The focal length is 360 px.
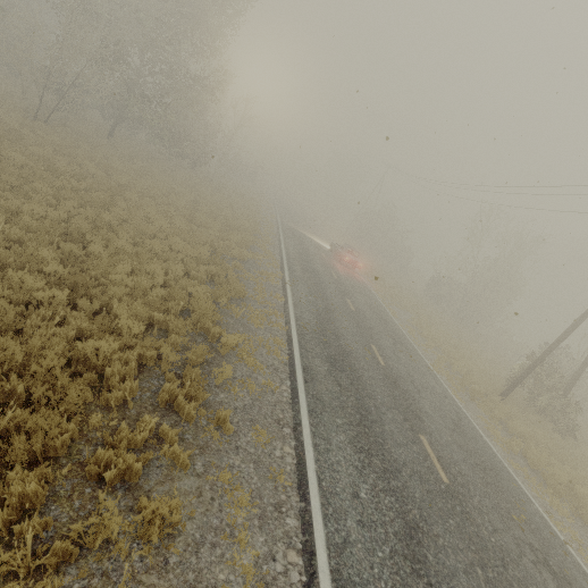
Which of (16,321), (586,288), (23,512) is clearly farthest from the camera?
(586,288)

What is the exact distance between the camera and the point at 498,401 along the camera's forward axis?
56.6 ft

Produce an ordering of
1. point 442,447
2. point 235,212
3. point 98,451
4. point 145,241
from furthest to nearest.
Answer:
point 235,212 → point 145,241 → point 442,447 → point 98,451

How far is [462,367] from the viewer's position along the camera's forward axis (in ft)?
63.0

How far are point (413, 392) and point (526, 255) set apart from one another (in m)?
24.1

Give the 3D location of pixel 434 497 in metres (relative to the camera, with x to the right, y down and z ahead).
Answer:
(2.93, 4.23, 7.94)

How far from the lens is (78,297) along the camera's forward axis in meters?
7.90

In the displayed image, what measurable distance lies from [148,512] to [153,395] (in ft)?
8.37

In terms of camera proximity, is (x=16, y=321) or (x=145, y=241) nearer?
(x=16, y=321)

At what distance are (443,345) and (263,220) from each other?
637 inches

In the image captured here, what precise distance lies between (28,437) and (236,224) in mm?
18572

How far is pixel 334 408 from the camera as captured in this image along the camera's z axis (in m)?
9.14

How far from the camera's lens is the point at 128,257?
10.8 metres

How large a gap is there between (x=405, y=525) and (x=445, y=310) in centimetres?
3043

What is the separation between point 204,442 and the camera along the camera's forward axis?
6.40 meters

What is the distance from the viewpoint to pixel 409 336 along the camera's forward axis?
66.1ft

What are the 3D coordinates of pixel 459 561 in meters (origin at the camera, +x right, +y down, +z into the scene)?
(2.87, 4.63, 6.69)

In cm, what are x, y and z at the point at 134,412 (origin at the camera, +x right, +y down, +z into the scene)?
(-267, 196, 618)

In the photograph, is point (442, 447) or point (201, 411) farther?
point (442, 447)

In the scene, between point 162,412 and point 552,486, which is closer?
point 162,412

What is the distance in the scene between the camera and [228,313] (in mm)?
11213

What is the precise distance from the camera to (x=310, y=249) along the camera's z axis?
27.5 m
